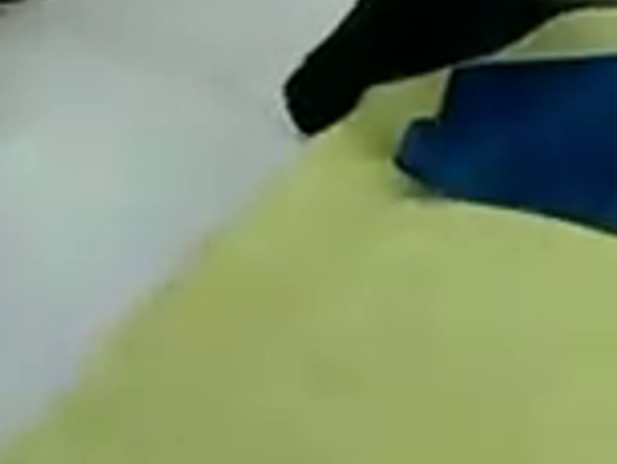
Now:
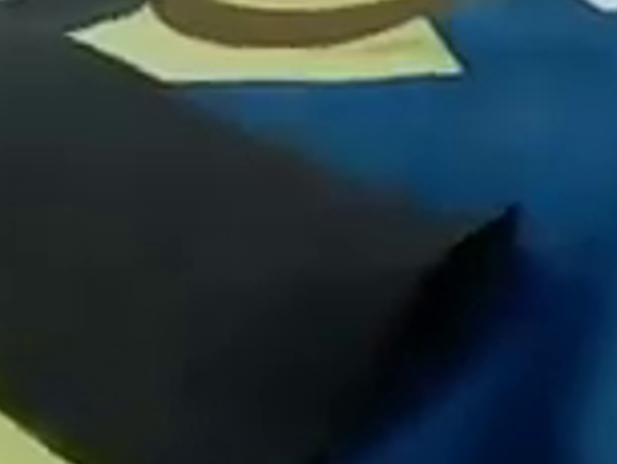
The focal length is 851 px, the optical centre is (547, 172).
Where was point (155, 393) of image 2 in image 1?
out of view
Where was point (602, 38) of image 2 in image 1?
out of view
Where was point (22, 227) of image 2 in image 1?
out of view
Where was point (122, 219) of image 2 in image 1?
out of view
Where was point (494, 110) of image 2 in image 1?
out of view
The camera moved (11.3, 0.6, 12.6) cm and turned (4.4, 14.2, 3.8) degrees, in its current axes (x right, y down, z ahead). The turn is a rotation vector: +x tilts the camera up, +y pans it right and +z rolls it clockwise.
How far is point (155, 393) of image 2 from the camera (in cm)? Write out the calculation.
Match in image 1: out of view, so can't triangulate
Estimated depth ≈ 15.1 cm
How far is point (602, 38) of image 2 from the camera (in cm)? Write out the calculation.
Match in image 1: out of view, so can't triangulate
Estimated depth ≈ 23.8 cm
